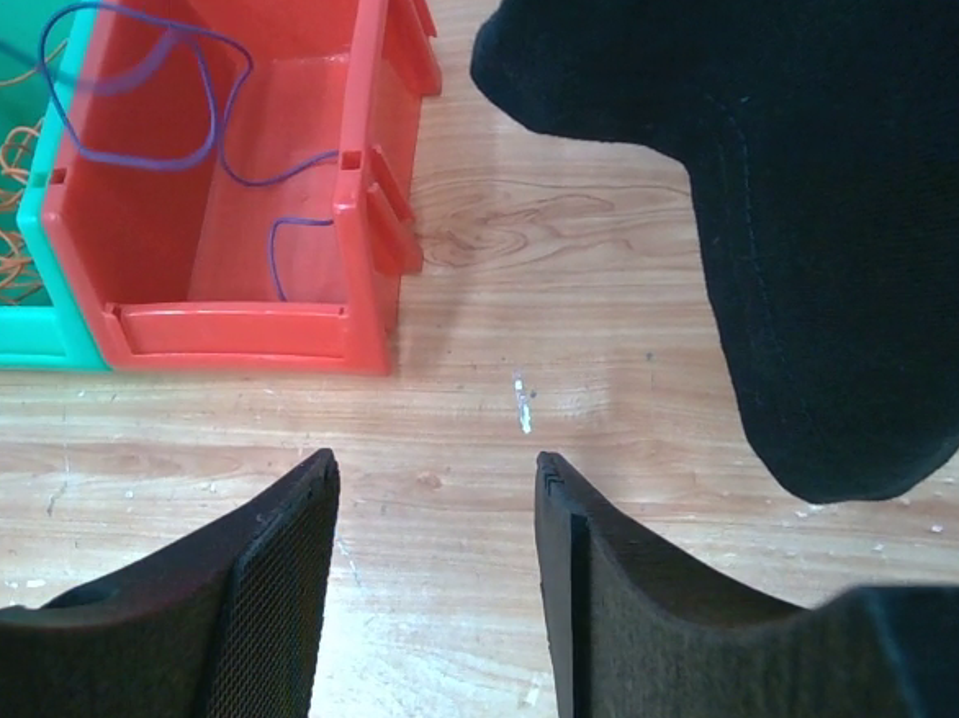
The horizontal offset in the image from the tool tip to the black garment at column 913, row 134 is five centimetres to the right.
